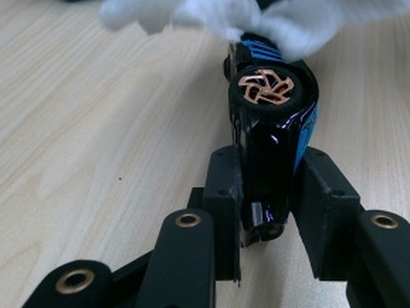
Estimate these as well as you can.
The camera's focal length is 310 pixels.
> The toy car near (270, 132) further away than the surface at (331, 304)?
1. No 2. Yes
1.
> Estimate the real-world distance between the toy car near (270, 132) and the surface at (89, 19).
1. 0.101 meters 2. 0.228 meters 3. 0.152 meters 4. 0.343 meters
2.
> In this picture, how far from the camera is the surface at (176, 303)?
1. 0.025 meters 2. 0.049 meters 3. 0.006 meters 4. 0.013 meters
2.
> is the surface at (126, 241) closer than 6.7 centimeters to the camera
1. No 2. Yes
1.
